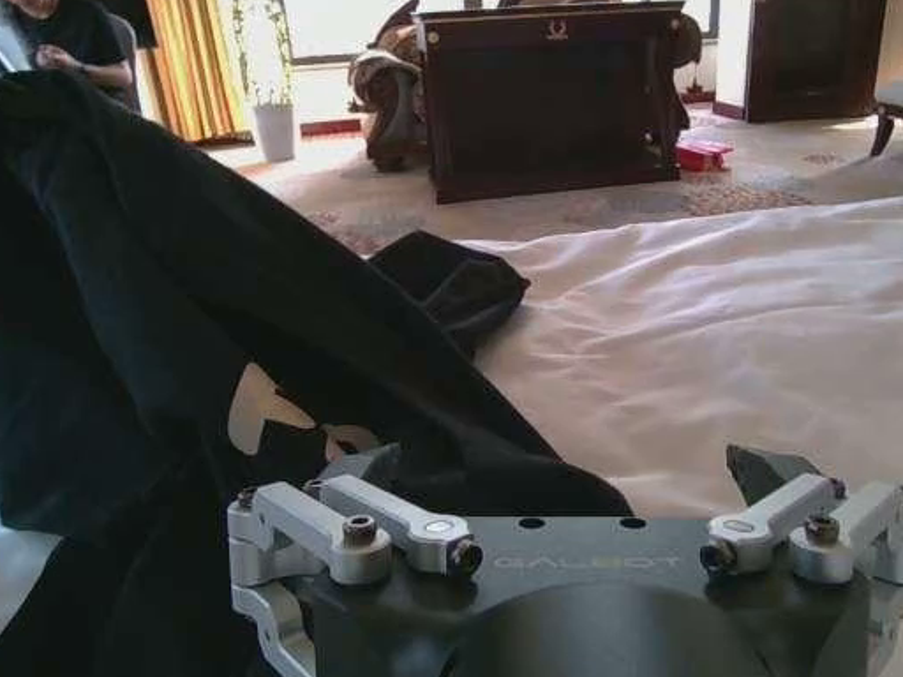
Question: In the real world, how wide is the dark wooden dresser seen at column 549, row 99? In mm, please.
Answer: 775

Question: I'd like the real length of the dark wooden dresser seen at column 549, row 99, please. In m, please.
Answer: 1.145

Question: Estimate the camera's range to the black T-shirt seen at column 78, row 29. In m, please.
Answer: 2.593

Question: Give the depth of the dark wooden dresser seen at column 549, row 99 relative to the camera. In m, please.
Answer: 3.168

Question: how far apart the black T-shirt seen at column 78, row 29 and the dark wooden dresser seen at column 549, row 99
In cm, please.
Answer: 189.1

